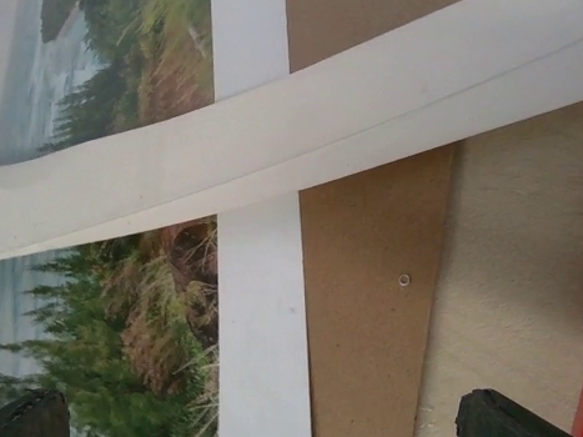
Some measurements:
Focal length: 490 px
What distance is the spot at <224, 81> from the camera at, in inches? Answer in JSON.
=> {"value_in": 8.6}
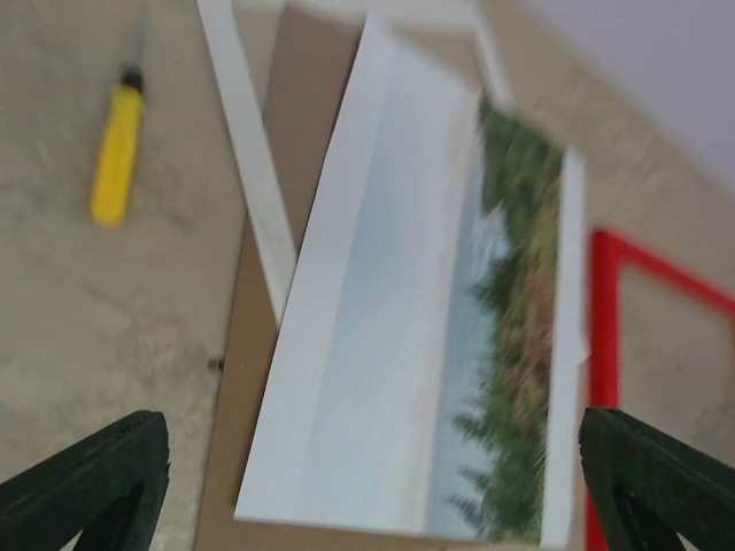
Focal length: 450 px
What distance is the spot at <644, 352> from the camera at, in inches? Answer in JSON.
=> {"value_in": 19.9}
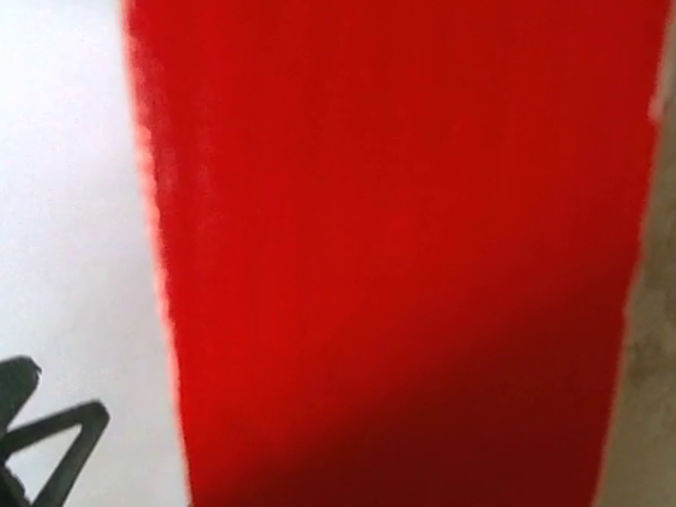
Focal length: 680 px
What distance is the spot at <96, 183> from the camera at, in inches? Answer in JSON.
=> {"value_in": 28.6}
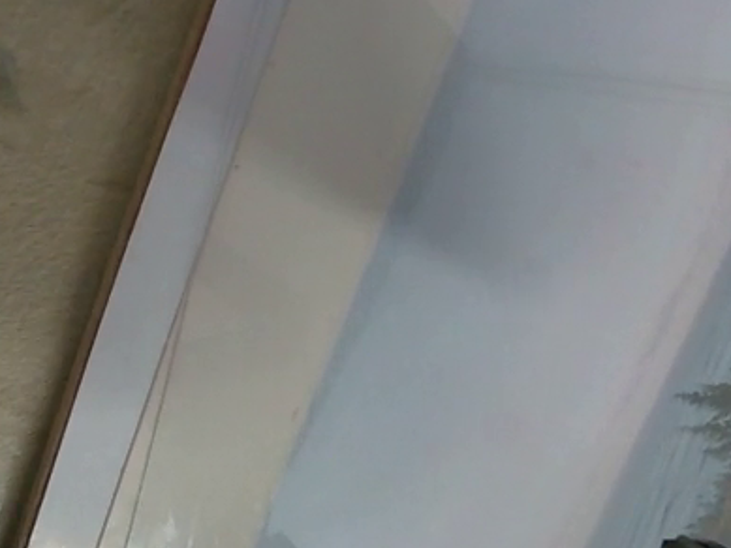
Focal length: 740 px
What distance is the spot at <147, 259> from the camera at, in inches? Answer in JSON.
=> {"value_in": 3.8}
